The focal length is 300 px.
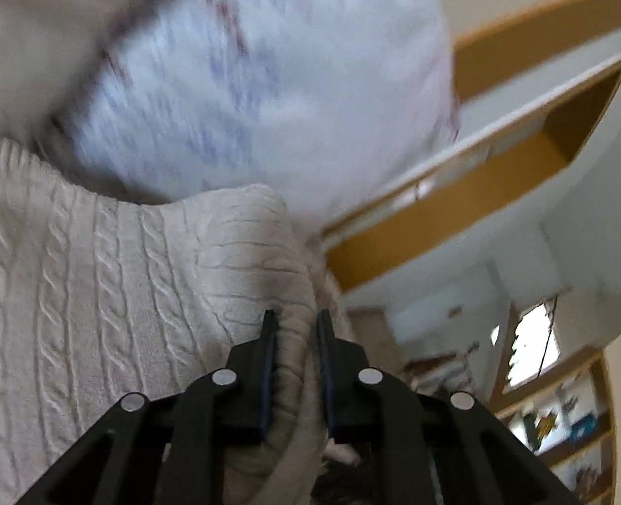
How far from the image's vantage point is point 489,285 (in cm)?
361.8

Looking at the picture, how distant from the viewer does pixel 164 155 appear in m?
0.221

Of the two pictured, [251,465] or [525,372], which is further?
[525,372]

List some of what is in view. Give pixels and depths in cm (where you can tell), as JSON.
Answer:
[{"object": "wooden-trimmed wardrobe", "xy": [521, 161], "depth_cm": 139.1}, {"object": "cream cable-knit sweater", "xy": [94, 299]}]

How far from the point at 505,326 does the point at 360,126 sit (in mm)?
4258

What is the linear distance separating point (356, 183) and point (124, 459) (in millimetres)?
379

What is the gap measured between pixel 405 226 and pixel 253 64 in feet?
5.303

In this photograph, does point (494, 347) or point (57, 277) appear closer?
point (57, 277)

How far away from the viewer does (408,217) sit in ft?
5.557

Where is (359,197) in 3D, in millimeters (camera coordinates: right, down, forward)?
(69, -77, 418)

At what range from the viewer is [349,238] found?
186.6 centimetres

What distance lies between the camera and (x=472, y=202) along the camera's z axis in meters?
1.528

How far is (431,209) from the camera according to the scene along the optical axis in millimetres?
1634

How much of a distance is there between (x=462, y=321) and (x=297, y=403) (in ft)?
14.544

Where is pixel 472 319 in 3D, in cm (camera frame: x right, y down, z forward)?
(229.9, 94.7, 376.4)

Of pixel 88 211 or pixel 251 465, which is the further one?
pixel 88 211

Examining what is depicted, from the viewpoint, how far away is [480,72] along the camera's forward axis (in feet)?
1.391

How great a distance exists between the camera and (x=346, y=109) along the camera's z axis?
0.274 metres
